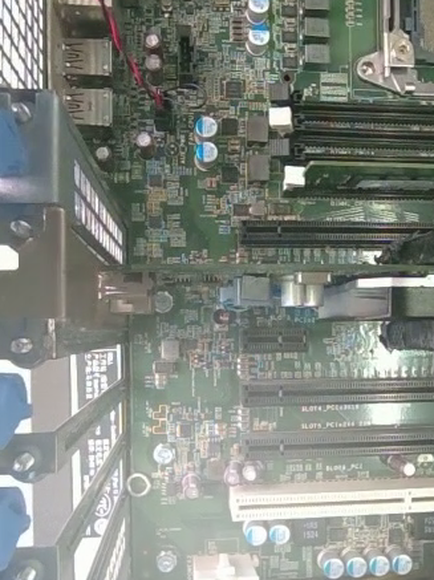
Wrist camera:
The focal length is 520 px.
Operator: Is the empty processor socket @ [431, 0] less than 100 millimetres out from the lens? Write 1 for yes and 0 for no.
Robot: 0
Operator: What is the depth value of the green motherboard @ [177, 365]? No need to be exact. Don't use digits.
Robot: Two hundred millimetres.
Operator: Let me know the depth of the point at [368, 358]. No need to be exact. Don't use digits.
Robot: Two hundred three millimetres.
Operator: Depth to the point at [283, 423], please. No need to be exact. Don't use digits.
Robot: Two hundred millimetres.
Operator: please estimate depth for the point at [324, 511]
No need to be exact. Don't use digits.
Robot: One hundred eighty-nine millimetres.
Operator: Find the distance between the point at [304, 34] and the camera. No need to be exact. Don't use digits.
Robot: Two hundred nine millimetres.
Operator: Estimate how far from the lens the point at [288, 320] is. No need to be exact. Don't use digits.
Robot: Two hundred three millimetres.
